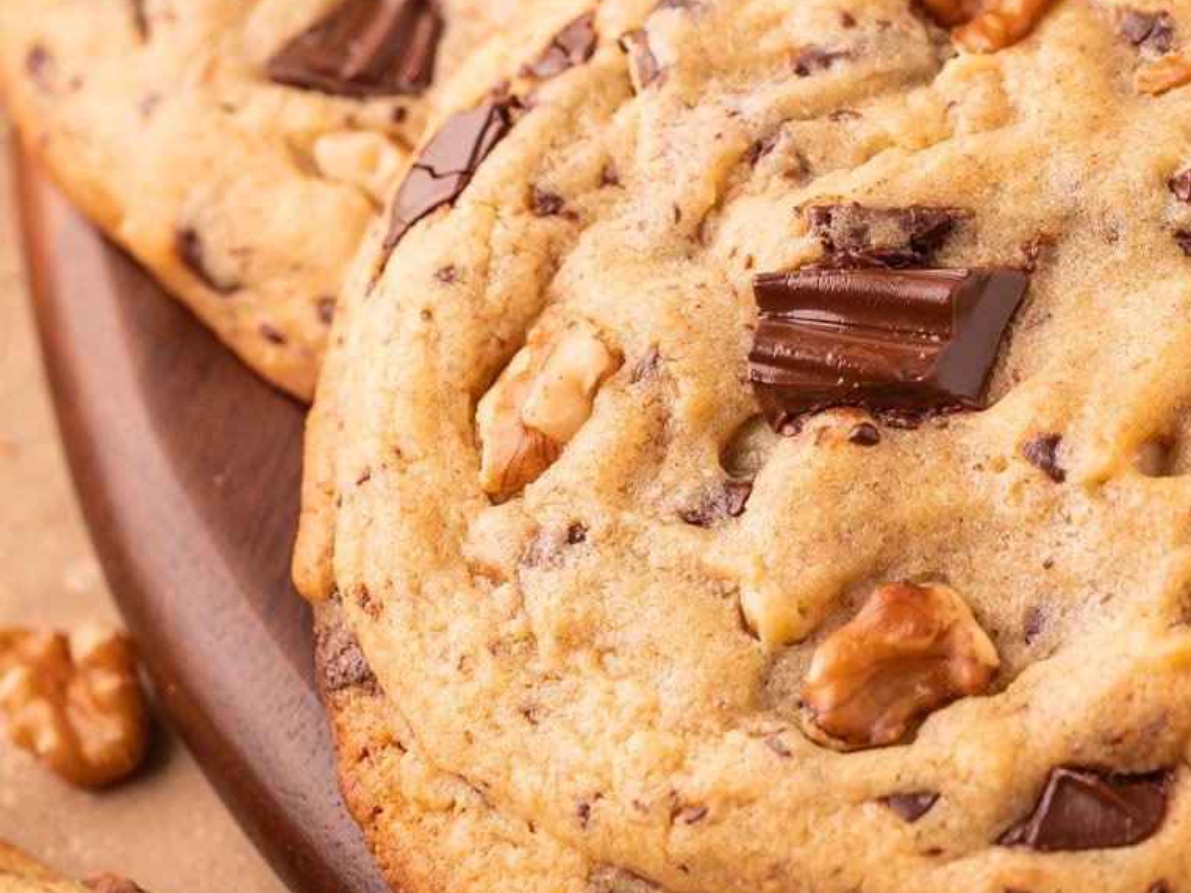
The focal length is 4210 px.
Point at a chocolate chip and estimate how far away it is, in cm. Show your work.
Pixel: (879, 341)
Opposite edges: (749, 355), (1007, 327)
Apparent size = √((1007 − 749)² + (355 − 327)²) = 260 px
True size ≈ 2.0 cm
Depth = focal length × true size / apparent size = 4210 × 2.0 / 260 = 32.4 cm
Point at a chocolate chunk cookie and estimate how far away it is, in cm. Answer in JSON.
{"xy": [1019, 471], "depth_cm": 32.4}
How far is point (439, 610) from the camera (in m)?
0.329
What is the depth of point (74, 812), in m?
0.370
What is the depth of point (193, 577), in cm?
36.9
